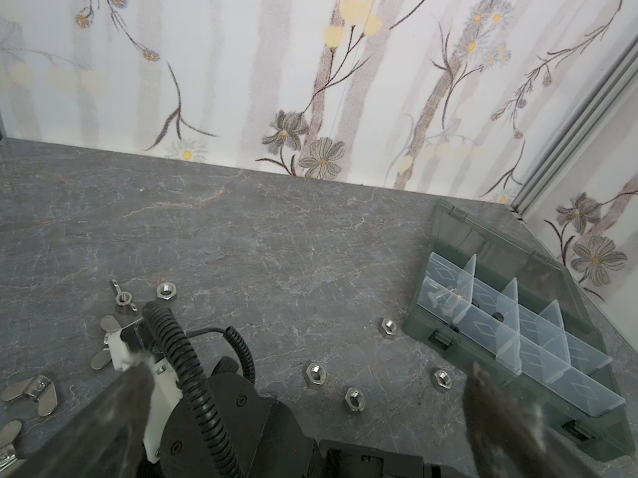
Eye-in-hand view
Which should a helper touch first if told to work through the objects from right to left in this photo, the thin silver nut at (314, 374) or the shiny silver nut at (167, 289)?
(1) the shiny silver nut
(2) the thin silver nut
2
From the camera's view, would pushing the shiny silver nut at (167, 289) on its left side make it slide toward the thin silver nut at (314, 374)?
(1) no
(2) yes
2
